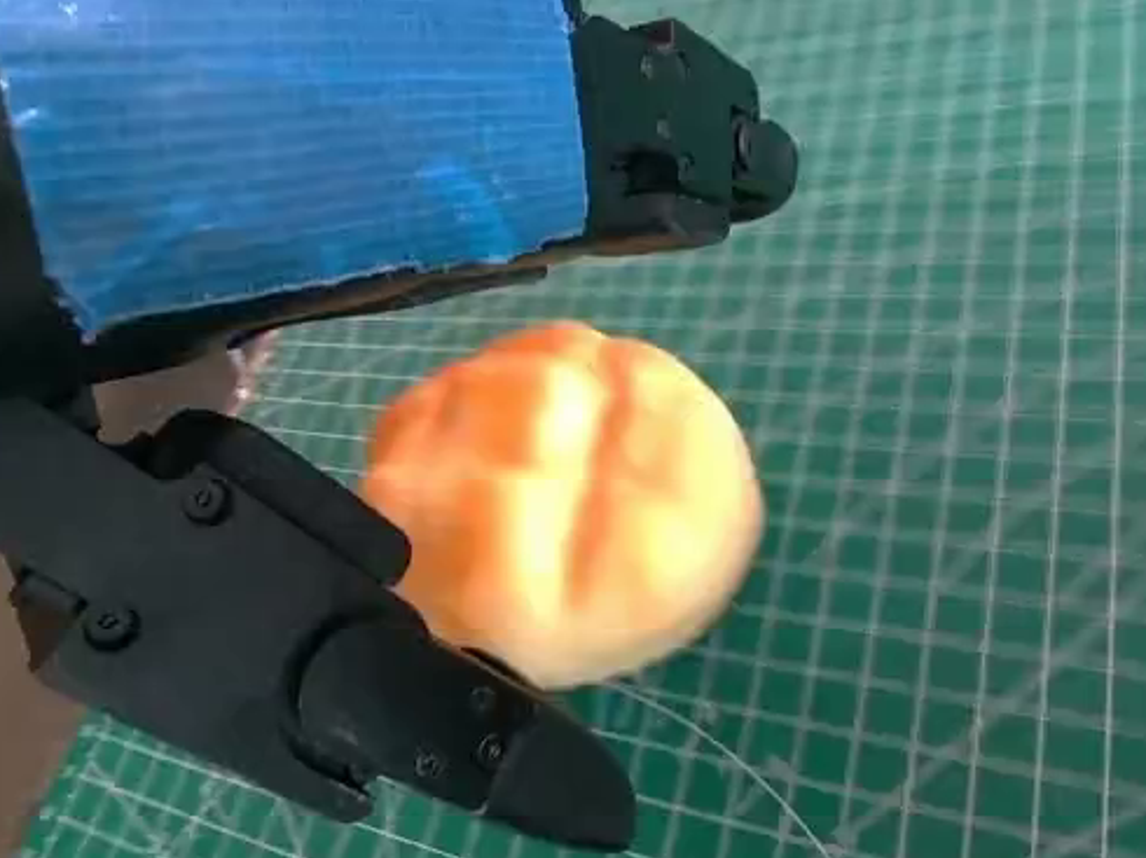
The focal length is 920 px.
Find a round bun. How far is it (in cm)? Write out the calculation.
Location: (562, 496)
Opposite edges: (499, 340), (640, 669)
Size in pixels = sqrt((640 - 499)^2 + (669 - 340)^2) = 358 px
Actual size ≈ 6.5 cm
Depth = focal length * actual size / size in pixels = 920 * 6.5 / 358 = 16.7 cm
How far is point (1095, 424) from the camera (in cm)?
17.1
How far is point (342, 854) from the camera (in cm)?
18.2
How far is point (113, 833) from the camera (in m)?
0.204
